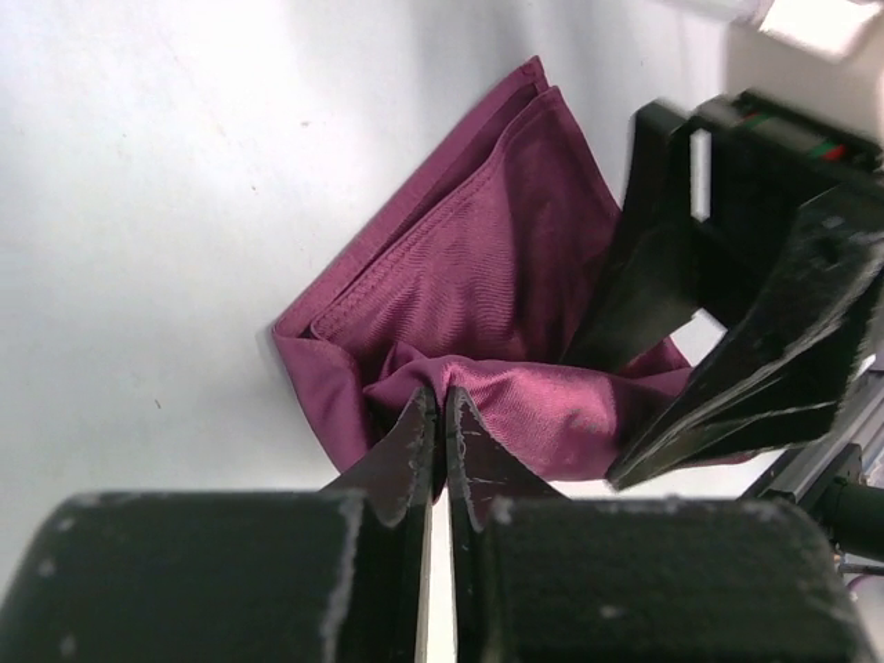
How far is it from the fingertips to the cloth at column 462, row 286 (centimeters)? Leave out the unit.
6.6
